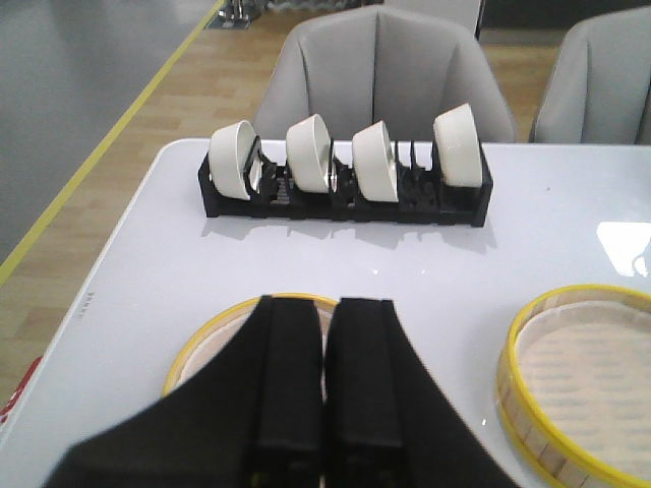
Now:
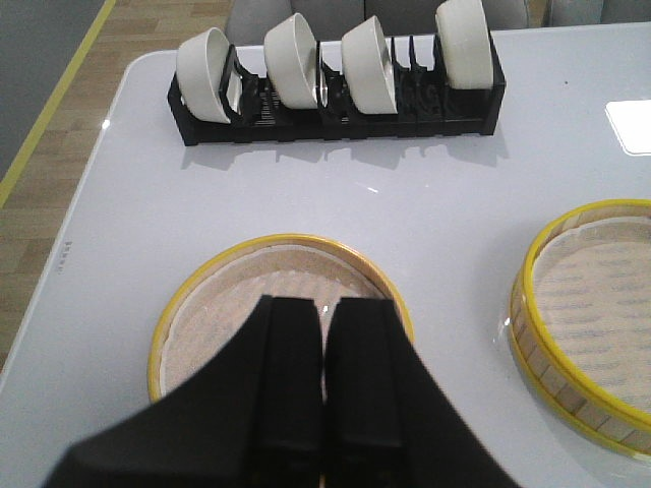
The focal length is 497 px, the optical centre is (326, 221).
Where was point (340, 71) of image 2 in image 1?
[349, 165]
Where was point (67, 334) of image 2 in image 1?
[80, 376]
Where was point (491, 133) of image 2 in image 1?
[481, 225]
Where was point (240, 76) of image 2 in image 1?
[261, 163]
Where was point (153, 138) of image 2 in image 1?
[178, 209]
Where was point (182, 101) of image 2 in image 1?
[210, 177]
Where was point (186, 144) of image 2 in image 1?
[208, 216]
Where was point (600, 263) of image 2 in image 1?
[579, 341]
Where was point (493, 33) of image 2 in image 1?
[484, 144]
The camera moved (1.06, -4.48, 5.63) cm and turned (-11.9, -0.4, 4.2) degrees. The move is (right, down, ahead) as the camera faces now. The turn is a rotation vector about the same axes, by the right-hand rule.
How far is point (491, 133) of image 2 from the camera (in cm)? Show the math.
Same point in image 1: (481, 225)
Lens distortion: small
Corrected for the turn = (481, 225) rotated by (11.9, 0.4, -4.2) degrees = (484, 108)
Disparity in y = 108 - 133 = -25 px
Pixels from centre = 108 - 221 = -113 px
Depth = (focal length * move down - pixels from centre * move ahead) / disparity = (497 * (-4.48) - (-113) * 5.63) / (-25) = (-2226.56 - (-636.19)) / (-25) = -1590.37 / (-25) = 63.6 cm
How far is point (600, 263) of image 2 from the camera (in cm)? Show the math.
Same point in image 1: (579, 341)
Lens distortion: small
Corrected for the turn = (579, 341) rotated by (11.9, 0.4, -4.2) degrees = (581, 217)
Disparity in y = 217 - 263 = -46 px
Pixels from centre = 217 - 221 = -4 px
Depth = (focal length * move down - pixels from centre * move ahead) / disparity = (497 * (-4.48) - (-4) * 5.63) / (-46) = (-2226.56 - (-22.52)) / (-46) = -2204.04 / (-46) = 47.9 cm
